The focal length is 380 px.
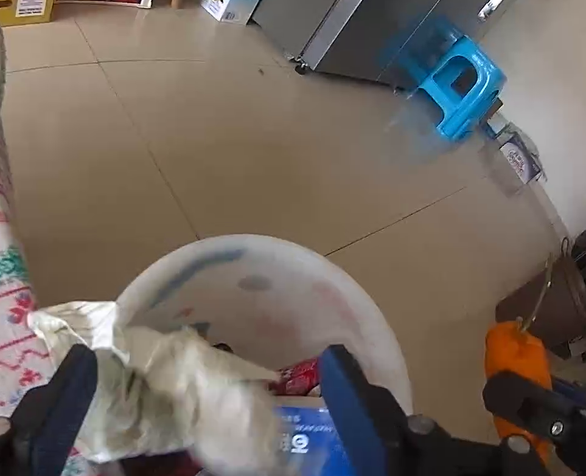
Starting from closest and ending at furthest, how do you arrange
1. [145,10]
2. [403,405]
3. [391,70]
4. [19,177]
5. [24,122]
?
[403,405] < [19,177] < [24,122] < [145,10] < [391,70]

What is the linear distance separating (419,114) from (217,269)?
5.492 ft

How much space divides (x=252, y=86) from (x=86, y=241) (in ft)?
2.133

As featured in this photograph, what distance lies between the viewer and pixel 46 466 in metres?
0.057

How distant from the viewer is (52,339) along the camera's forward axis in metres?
0.115

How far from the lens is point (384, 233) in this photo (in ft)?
2.922

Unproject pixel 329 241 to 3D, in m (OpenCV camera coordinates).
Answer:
(0.074, 0.006, 0.756)

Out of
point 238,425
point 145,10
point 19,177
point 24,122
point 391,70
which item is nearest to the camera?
point 238,425

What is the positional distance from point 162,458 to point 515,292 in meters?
1.188

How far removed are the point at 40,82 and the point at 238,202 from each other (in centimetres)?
46.4

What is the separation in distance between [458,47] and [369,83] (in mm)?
568

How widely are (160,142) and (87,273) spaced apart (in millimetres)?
304

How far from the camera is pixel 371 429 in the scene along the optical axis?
77 millimetres

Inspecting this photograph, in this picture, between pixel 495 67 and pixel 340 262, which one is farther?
pixel 495 67

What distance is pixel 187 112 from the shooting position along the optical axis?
0.735 meters

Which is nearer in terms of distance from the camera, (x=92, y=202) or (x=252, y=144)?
(x=92, y=202)

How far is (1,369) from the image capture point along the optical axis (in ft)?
0.329

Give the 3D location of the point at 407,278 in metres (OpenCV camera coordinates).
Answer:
(0.272, 0.091, 0.849)

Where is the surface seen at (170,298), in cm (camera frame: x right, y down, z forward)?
(-7.0, 3.5, 20.6)

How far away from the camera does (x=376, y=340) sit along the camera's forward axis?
233mm

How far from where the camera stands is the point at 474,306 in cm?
99.4

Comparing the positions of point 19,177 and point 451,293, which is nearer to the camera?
point 19,177

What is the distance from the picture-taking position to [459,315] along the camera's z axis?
0.918m
